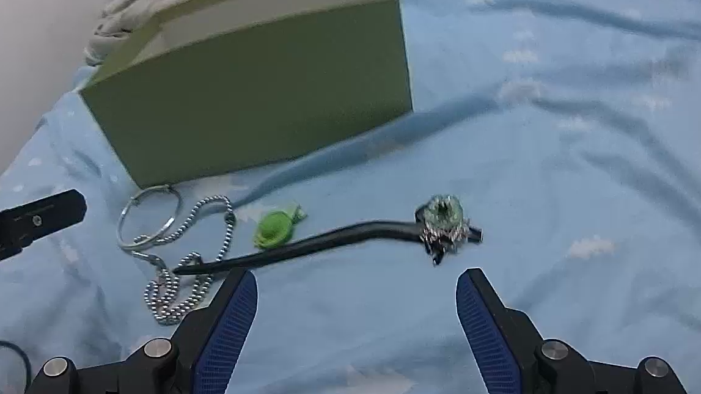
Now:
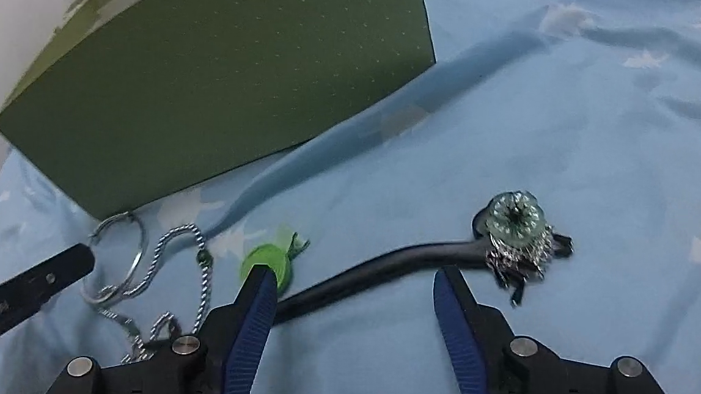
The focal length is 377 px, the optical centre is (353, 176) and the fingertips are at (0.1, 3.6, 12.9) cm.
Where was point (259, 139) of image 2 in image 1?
[278, 148]
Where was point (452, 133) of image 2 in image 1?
[416, 160]
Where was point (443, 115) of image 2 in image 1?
[412, 148]
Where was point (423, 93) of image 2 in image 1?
[400, 131]
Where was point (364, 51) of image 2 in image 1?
[362, 98]
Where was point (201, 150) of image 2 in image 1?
[237, 147]
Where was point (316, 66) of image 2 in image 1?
[328, 102]
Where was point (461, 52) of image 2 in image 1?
[434, 106]
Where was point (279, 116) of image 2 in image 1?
[297, 132]
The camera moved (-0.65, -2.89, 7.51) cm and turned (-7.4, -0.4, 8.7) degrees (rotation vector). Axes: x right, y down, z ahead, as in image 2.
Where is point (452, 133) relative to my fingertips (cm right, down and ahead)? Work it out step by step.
In image 1: (416, 160)
Lens distortion: small
Without the rotation = (416, 160) rotated by (7.4, 0.4, -8.7) degrees = (413, 101)
Disparity in x = 413 − 452 = -39 px
Pixels from centre = 413 − 353 = 60 px
Depth = (focal length × move right − pixels from centre × move ahead) / disparity = (377 × (-0.65) − 60 × 7.51) / (-39) = (-245.05 − 450.6) / (-39) = -695.65 / (-39) = 17.8 cm
Right of the camera = (x − centre x) × depth / focal length = (452 − 353) × 17.8 / 377 = 4.7 cm
Down from the camera = (y − centre y) × depth / focal length = (133 − 176) × 17.8 / 377 = -2.0 cm
From the fingertips = (right, down, depth) − fingertips = (4.7, -2.0, 17.8) − (0.1, 3.6, 12.9) = (4.6, -5.6, 4.9) cm
Would closing now pinch that exact spot? no
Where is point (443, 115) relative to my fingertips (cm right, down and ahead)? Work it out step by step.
In image 1: (412, 148)
Lens distortion: small
Without the rotation = (412, 148) rotated by (7.4, 0.4, -8.7) degrees = (407, 89)
Disparity in x = 407 − 443 = -36 px
Pixels from centre = 407 − 353 = 54 px
Depth = (focal length × move right − pixels from centre × move ahead) / disparity = (377 × (-0.65) − 54 × 7.51) / (-36) = (-245.05 − 405.54) / (-36) = -650.59 / (-36) = 18.1 cm
Right of the camera ≈ 4.5 cm
Down from the camera ≈ -3.0 cm
From the fingertips = (right, down, depth) − fingertips = (4.5, -3.0, 18.1) − (0.1, 3.6, 12.9) = (4.4, -6.6, 5.2) cm
Would closing now pinch that exact spot? no
